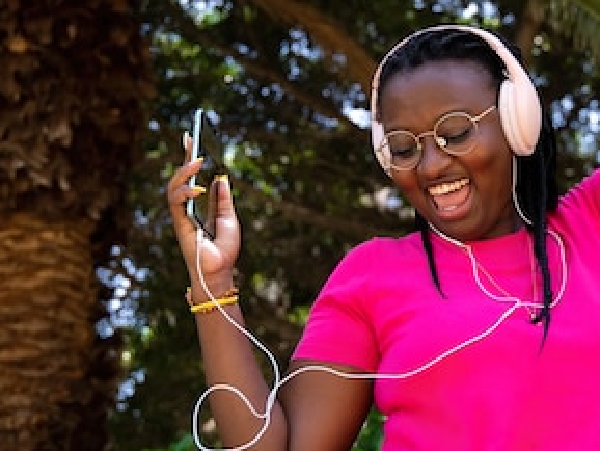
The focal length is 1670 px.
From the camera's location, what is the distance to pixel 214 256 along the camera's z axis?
2515 millimetres

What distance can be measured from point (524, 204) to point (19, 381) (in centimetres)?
522

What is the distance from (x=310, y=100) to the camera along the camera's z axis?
34.2ft

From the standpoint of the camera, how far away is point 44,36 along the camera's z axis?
300 inches

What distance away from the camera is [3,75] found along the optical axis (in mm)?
7605

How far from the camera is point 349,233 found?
10653mm

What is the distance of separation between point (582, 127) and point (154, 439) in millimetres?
3519

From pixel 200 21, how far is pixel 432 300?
9.19 meters

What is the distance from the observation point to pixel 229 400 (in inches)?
95.3

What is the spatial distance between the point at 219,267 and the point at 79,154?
5.33m

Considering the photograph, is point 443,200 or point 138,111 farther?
point 138,111

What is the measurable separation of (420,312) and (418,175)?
22cm

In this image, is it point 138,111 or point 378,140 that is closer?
point 378,140

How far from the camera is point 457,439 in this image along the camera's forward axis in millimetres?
2231

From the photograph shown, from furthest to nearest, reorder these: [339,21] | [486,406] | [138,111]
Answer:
1. [339,21]
2. [138,111]
3. [486,406]

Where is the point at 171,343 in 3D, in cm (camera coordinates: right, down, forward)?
(-86, 79, 1118)

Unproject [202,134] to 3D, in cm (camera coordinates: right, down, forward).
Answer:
(-16, -15, 267)

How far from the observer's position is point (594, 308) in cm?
231

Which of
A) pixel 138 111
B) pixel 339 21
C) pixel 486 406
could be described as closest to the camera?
pixel 486 406

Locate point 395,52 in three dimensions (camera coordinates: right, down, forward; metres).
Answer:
(0.15, -0.26, 2.56)

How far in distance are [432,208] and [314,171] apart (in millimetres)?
8727

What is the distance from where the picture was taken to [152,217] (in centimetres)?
1112

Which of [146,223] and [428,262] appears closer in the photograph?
[428,262]
